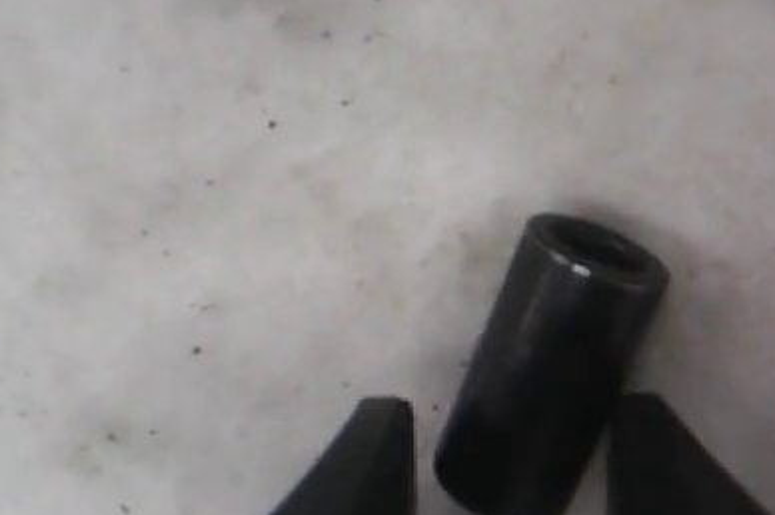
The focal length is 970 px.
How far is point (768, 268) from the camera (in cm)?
11.6
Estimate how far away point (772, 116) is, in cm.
11.2
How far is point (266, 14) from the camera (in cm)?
11.9
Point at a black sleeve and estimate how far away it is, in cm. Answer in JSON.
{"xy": [552, 368], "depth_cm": 10.8}
